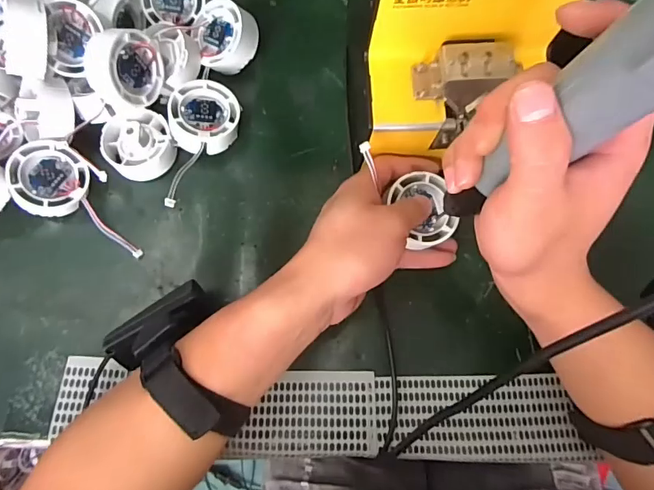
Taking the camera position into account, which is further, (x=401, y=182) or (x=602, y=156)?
(x=401, y=182)

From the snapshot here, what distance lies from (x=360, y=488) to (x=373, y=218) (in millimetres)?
326

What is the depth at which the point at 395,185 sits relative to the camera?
0.322 m

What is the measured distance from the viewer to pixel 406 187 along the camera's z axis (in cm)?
32.4

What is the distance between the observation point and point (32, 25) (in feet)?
0.947

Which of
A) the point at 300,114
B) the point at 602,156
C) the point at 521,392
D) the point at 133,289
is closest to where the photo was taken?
the point at 602,156

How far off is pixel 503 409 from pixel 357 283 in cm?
13.7

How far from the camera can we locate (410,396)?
12.77 inches

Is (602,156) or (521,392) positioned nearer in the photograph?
(602,156)

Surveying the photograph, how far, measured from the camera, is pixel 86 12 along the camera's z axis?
0.316 metres

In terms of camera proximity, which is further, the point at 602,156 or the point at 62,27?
the point at 62,27

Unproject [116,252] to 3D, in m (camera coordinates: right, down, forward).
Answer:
(-0.163, 0.006, 0.339)

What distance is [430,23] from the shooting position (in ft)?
0.978

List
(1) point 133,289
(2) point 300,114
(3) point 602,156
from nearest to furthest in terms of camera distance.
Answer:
(3) point 602,156, (1) point 133,289, (2) point 300,114

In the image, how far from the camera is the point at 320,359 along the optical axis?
0.331m

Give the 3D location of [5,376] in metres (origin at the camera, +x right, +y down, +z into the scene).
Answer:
(-0.256, 0.105, 0.347)

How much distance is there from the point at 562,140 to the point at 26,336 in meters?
0.365

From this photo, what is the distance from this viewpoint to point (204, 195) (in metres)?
0.356

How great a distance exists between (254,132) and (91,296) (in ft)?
0.600

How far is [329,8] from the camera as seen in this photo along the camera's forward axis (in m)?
0.396

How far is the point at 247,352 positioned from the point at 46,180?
210 mm

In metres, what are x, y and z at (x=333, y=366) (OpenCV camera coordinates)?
(0.004, 0.089, 0.329)

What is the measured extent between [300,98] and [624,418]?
1.037 ft
